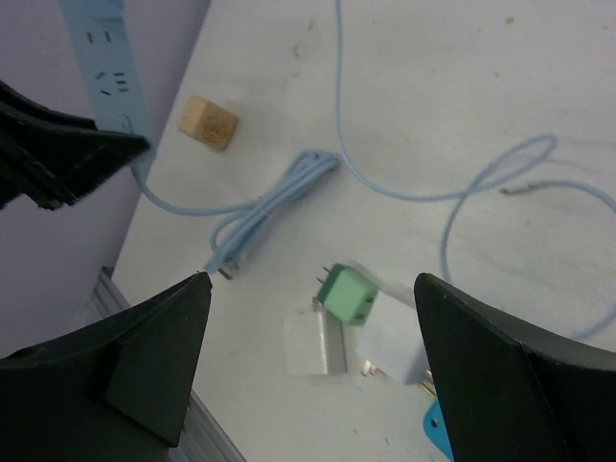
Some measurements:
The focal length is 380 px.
Prompt: Suppose a pointer is wrongly resting on the small tan block near <206, 122> instead of the plug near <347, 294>. To fix it, should it slide left or right in the picture?
Response: Right

Prompt: In a list sorted by increasing x-coordinate, would an object exactly at the image centre come after or before the small tan block near <206, 122>?
Response: After

Prompt: If a photographer sorted just the small tan block near <206, 122> and the plug into near and far layers, would the small tan block near <206, 122> go in the foreground or the background?
Response: The background

Prompt: If this picture were rotated 90 degrees clockwise, which of the plug or the small tan block near <206, 122> would be further left?
Response: The plug

